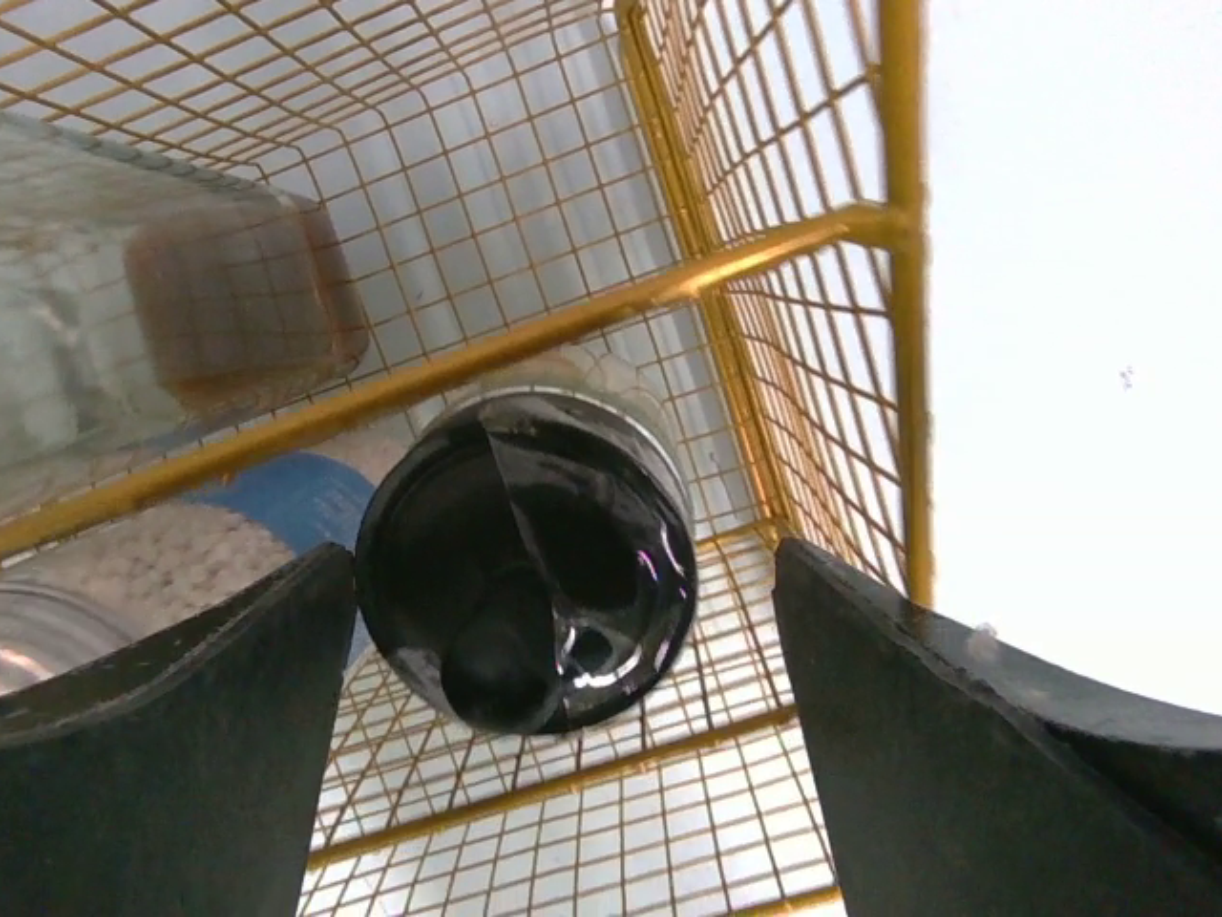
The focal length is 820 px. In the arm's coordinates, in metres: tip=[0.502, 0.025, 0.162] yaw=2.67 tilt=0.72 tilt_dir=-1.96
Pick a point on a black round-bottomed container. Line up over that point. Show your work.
Black round-bottomed container: at (522, 539)
Spot straight below the gripper: (563, 556)
Error right in the picture: about -0.005 m
Error up in the picture: about 0.008 m
Picture right, in the arm's axes = (cos(yaw), sin(yaw)) = (cos(2.67), sin(2.67)) = (-0.891, 0.454)
Picture up, in the arm's axes = (-sin(yaw), cos(yaw)) = (-0.454, -0.891)
Move = error right * picture right + error up * picture up = -0.005 * (-0.891, 0.454) + 0.008 * (-0.454, -0.891) = (0.001, -0.009) m
Target = tip + move = (0.502, 0.025) + (0.001, -0.009) = (0.503, 0.016) m
Length of the move = sqrt(0.001^2 + (-0.009)^2) = 0.009 m
Already lined up (within 0.02 m)? 0.009 < 0.02, so yes
